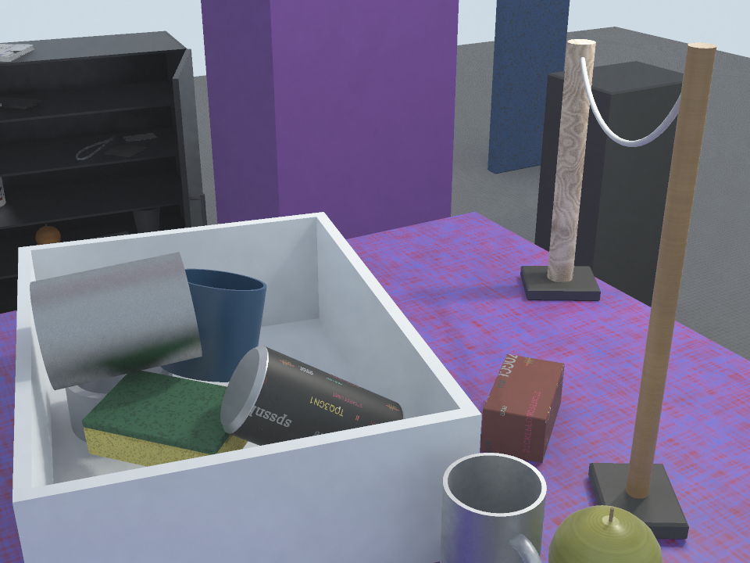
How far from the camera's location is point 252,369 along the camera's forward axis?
66.0 cm

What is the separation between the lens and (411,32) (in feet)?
6.26

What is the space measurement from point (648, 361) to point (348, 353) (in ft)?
1.07

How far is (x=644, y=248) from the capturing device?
7.260 feet

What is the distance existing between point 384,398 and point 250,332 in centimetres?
16.1

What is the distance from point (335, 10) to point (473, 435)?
1.32 m

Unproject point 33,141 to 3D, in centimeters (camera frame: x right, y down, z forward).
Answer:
(-95.7, -39.3, 266.3)

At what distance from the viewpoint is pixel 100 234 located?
278.1cm

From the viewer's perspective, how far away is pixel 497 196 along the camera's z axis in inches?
137.42

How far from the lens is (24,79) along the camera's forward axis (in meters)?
2.59

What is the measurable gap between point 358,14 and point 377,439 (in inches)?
53.51

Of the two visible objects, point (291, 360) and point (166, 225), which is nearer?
point (291, 360)

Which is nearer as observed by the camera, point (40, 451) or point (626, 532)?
point (626, 532)

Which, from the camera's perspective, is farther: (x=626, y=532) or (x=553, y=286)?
(x=553, y=286)

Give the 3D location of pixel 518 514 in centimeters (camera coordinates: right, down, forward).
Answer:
(8.7, 14.1, 57.5)

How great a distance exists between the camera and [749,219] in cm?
328.7

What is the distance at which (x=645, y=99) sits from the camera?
203.7 centimetres
